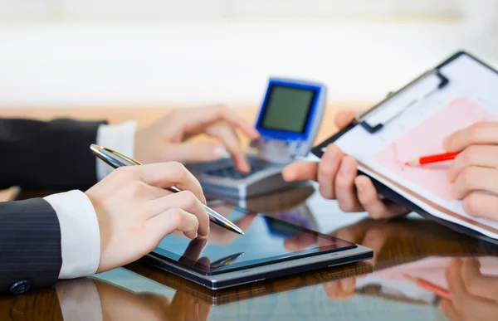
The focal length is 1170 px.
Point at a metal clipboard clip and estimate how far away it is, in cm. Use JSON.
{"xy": [402, 100], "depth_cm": 110.6}
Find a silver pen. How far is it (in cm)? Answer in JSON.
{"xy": [129, 162], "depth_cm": 98.5}
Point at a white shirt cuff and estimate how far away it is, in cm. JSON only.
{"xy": [77, 234], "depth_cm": 86.7}
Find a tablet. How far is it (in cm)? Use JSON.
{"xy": [251, 251], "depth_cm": 90.3}
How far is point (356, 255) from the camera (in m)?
0.903
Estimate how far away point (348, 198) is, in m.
1.050
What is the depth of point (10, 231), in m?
0.855
